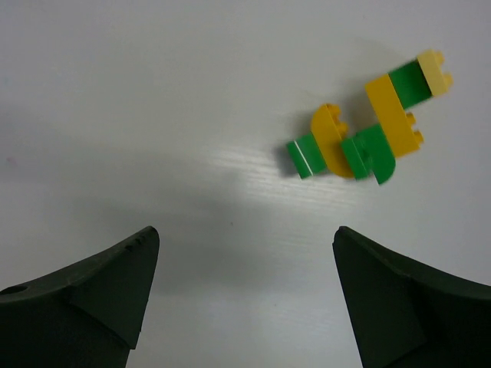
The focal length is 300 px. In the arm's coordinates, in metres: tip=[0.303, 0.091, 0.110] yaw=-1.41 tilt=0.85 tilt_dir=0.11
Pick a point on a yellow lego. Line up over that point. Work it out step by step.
Yellow lego: pixel (330, 130)
Where the gripper would land: (238, 213)
Offset right in the image ≈ 0.072 m
Offset up in the image ≈ 0.066 m
Image right, in the arm's axes = (cos(yaw), sin(yaw)) = (cos(-1.41), sin(-1.41)) = (0.160, -0.987)
Image up, in the arm's axes = (-sin(yaw), cos(yaw)) = (0.987, 0.160)
Move = offset right · image right + offset up · image up = 0.072 · (0.160, -0.987) + 0.066 · (0.987, 0.160) = (0.077, -0.061) m
New position = tip + move = (0.303, 0.091) + (0.077, -0.061) = (0.380, 0.030) m
Distance to move = √(0.077² + (-0.061)²) = 0.098 m
Lined up already (within 0.02 m)? 0.098 ≥ 0.02, so no
